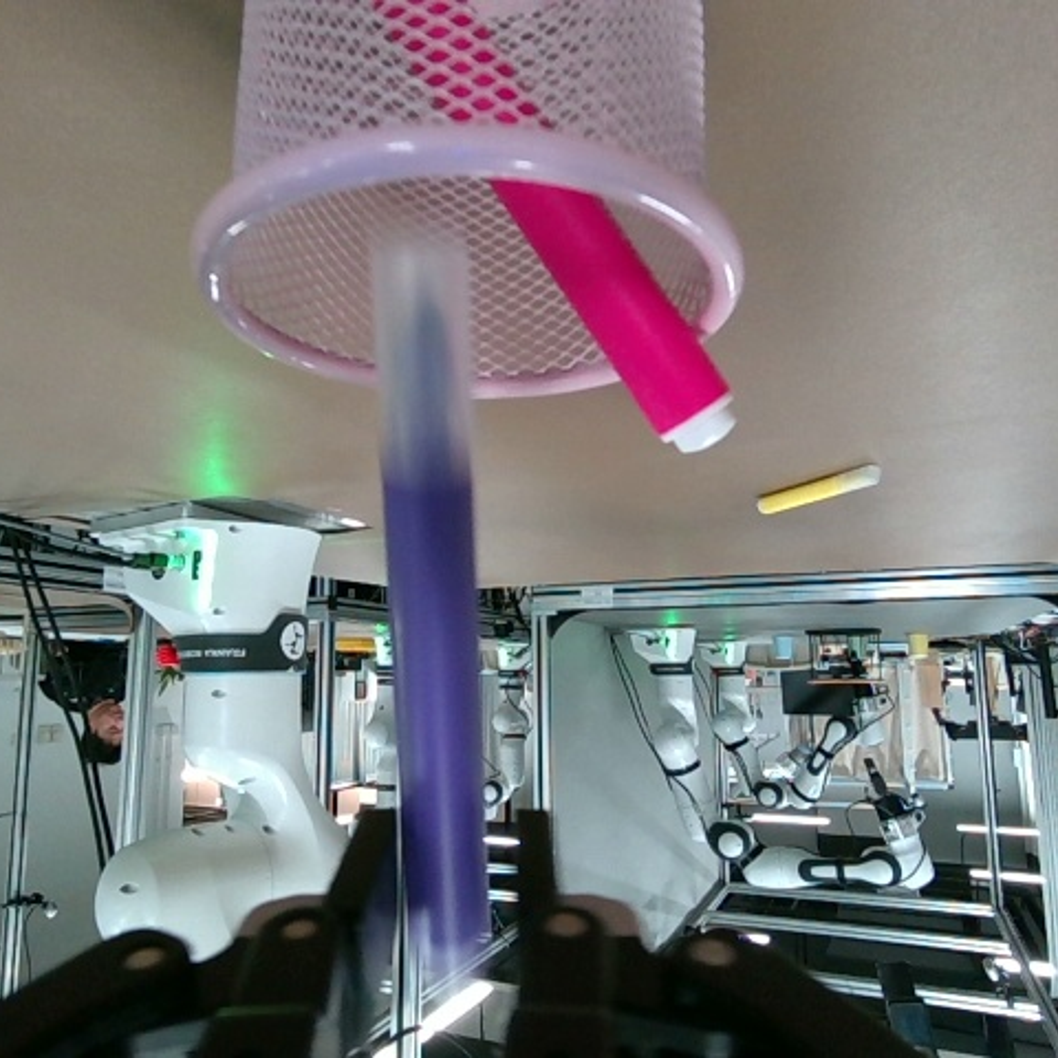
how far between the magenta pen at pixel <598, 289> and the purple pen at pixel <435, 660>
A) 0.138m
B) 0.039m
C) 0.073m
C
